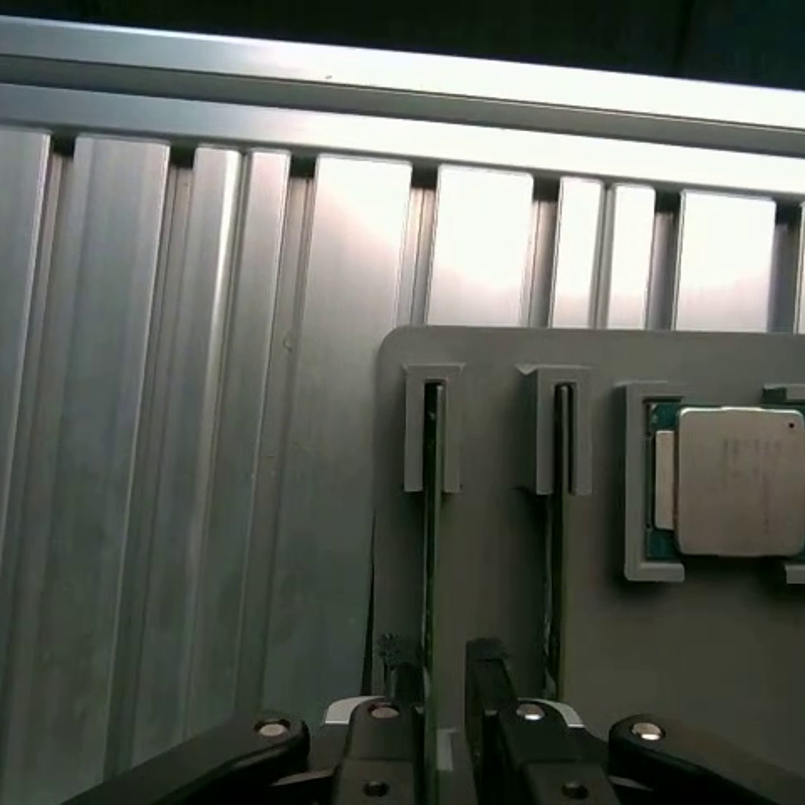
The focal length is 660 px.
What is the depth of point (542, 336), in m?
0.21
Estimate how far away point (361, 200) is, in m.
0.22
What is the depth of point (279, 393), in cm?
21.5
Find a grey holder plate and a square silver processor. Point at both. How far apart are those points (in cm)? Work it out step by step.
Grey holder plate: at (772, 663), depth ~ 20.2 cm
Square silver processor: at (742, 457), depth ~ 19.0 cm
Difference across the image ~ 6.6 cm
Depth difference = 20.2 - 19.0 = 1.2 cm
Total distance = sqrt(difference across the image**2 + depth difference**2) = sqrt(6.6**2 + 1.2**2) = 6.7 cm
